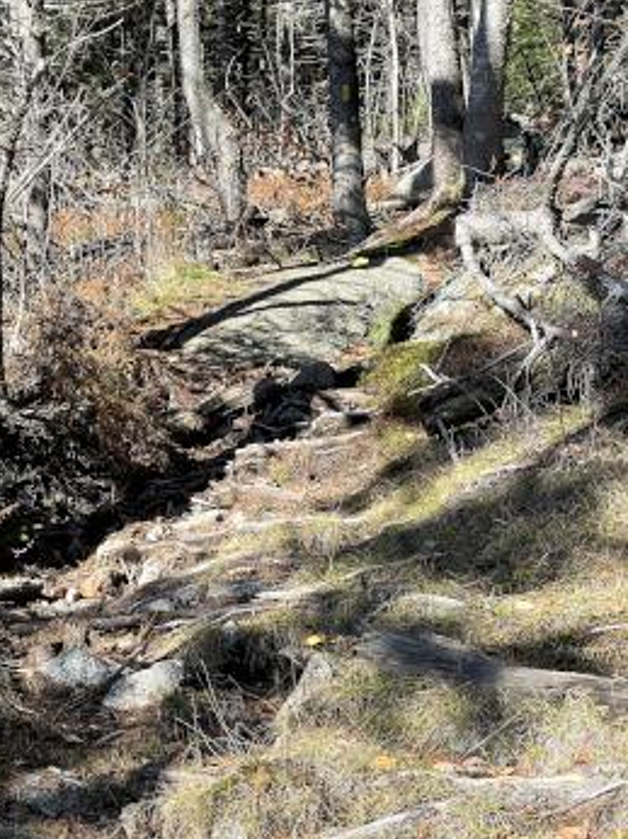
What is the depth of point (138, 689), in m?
6.891
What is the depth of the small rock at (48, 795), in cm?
614.5
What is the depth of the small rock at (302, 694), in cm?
607.4
